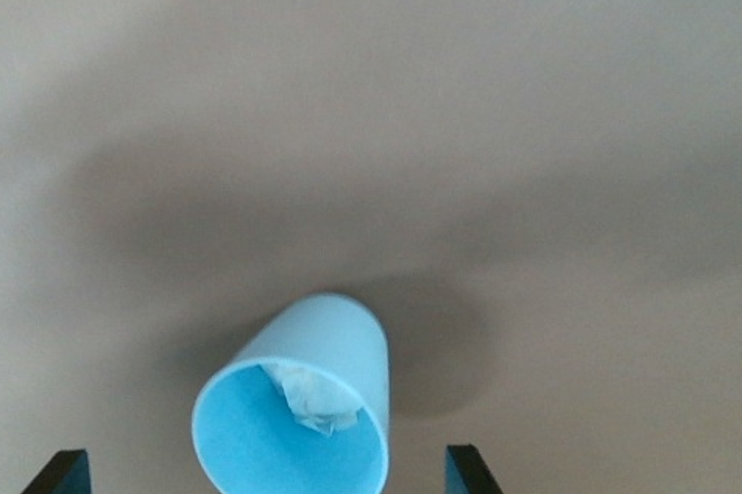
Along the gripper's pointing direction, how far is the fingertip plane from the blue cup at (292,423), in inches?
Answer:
3.6 inches.
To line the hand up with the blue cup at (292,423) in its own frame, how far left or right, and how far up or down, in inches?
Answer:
Right: 0.1 inches and down: 1.2 inches.
